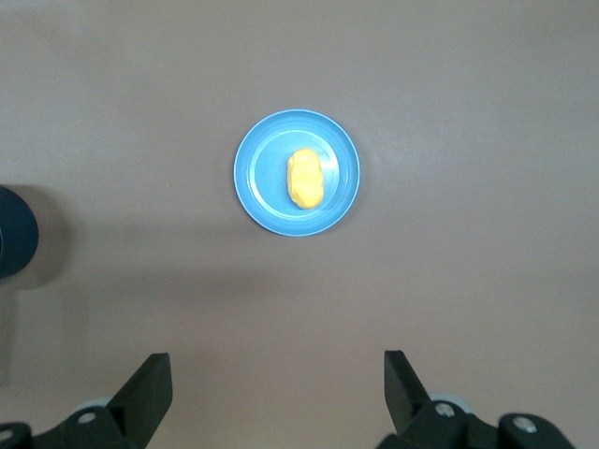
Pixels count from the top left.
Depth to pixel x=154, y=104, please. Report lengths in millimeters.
575
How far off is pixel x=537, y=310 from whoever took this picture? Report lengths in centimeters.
61.7
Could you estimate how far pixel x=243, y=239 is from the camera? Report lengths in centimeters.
60.1
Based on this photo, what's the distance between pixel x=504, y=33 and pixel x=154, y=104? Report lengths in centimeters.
56.5
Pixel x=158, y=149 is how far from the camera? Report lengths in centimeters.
58.4
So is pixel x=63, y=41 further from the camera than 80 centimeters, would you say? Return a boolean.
False
